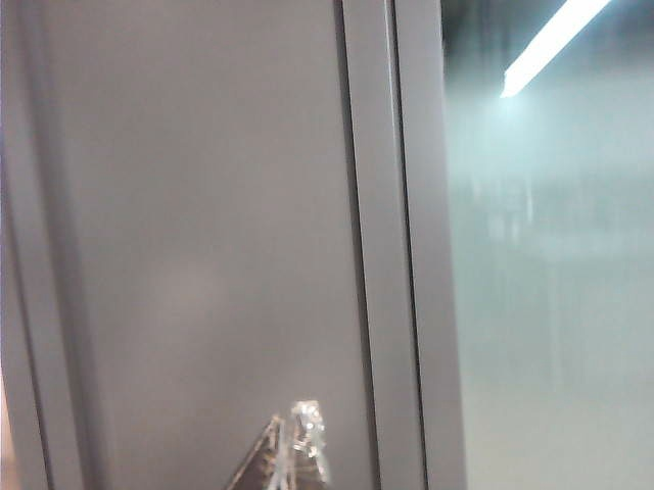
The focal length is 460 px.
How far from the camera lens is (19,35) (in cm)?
30.0
